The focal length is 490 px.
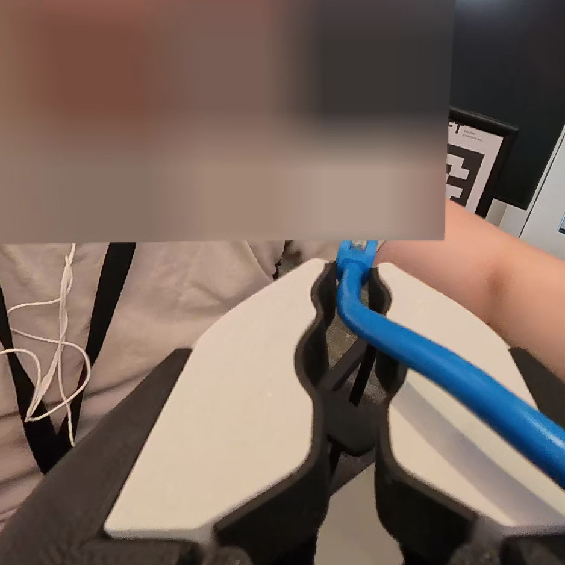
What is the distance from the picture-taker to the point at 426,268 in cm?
38.6

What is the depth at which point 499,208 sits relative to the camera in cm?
262.3

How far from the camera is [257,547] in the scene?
0.228ft

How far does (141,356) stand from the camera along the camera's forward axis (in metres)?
0.366

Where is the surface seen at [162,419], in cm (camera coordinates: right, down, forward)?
(-1.8, 2.3, 8.4)

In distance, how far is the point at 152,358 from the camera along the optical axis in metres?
0.370

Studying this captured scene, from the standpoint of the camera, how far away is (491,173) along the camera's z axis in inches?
36.19

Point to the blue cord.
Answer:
[562, 453]

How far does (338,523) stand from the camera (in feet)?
1.189

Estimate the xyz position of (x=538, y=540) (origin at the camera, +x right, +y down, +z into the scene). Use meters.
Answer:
(0.033, 0.034, 0.057)

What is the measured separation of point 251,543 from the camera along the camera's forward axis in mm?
68
